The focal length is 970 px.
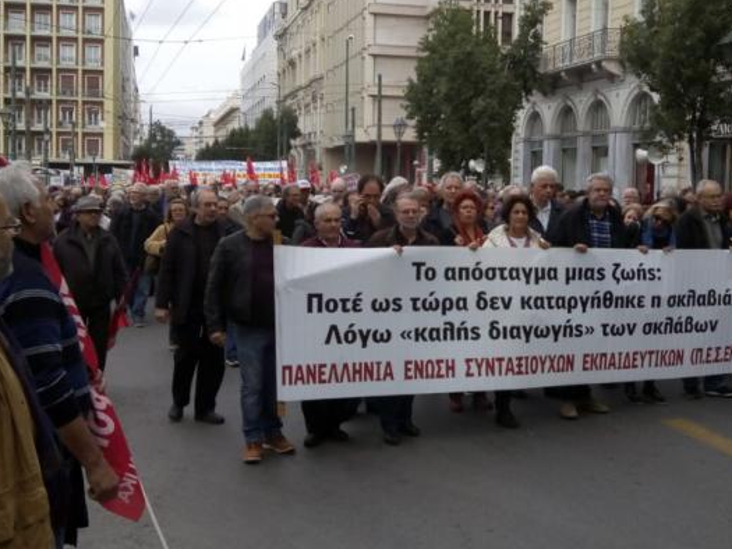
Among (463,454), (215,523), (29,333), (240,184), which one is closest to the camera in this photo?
(29,333)

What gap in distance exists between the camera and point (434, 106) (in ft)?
116

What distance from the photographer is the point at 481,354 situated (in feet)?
24.4

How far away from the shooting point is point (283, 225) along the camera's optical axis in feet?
41.0

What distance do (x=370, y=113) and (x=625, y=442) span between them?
196 ft

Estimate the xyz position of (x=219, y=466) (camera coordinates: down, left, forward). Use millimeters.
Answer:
(1274, 968, 6553)

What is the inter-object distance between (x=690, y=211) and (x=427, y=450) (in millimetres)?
3654

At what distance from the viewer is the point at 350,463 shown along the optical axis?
6551 millimetres

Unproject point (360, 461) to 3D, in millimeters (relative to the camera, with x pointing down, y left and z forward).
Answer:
(1261, 34, 6557)

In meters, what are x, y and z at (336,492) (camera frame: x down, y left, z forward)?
(1.32, 0.17, 5.91)

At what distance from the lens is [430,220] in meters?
9.84

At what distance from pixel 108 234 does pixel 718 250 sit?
5.28 metres

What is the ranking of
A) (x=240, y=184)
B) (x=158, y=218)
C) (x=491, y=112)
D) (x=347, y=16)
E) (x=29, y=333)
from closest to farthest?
(x=29, y=333) → (x=158, y=218) → (x=240, y=184) → (x=491, y=112) → (x=347, y=16)

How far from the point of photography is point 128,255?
14.0m

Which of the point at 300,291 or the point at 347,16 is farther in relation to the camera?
the point at 347,16

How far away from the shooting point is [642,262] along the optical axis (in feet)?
26.1

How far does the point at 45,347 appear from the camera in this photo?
3102 millimetres

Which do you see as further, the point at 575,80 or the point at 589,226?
the point at 575,80

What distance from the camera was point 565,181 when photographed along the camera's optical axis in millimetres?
35788

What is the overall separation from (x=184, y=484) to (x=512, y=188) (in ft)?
12.5

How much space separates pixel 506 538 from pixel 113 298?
14.5ft

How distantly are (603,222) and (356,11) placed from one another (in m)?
61.4

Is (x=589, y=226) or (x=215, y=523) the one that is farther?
(x=589, y=226)
